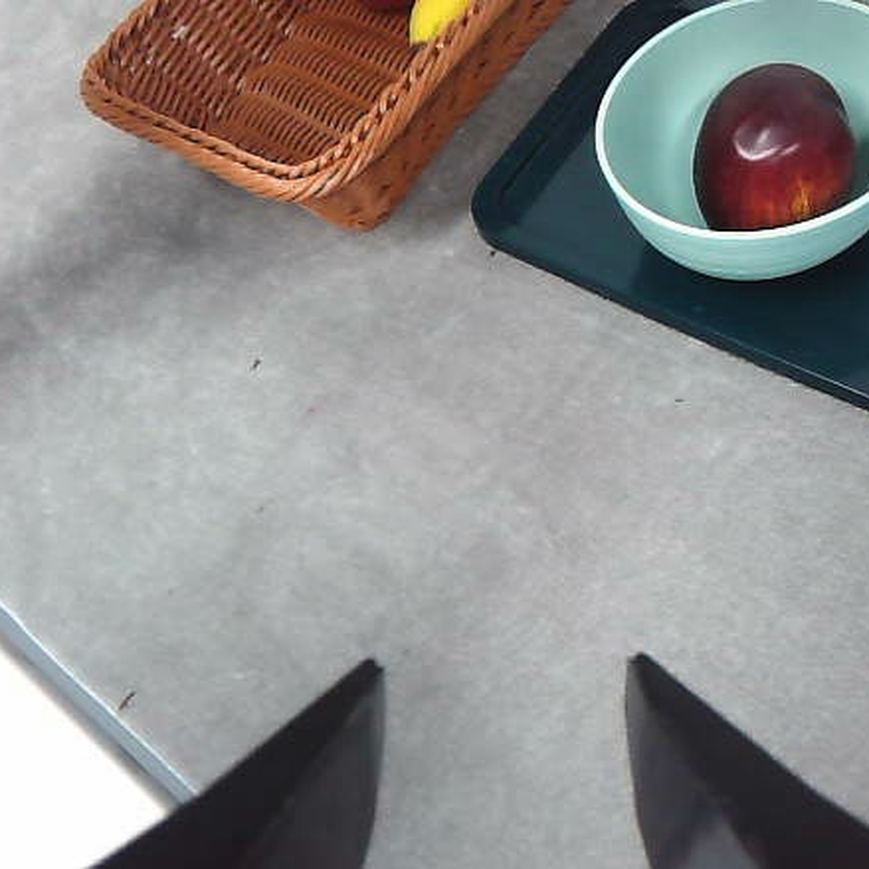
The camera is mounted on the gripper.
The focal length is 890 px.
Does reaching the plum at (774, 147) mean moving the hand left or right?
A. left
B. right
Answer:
B.
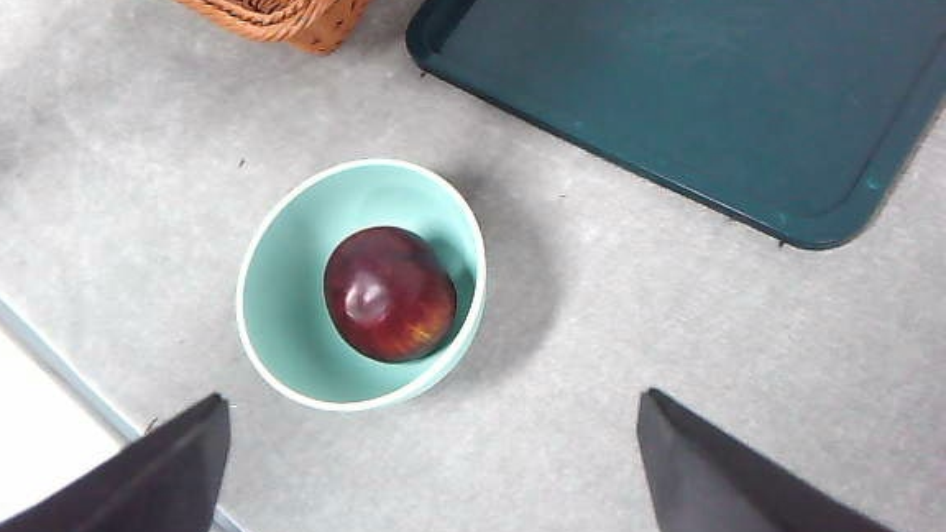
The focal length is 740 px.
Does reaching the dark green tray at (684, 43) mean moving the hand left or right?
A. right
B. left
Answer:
A.
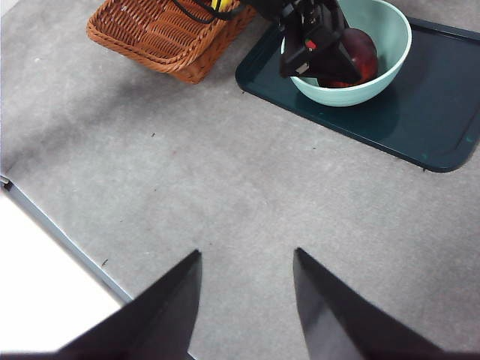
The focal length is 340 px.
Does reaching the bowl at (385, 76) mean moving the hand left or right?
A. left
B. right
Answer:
B.
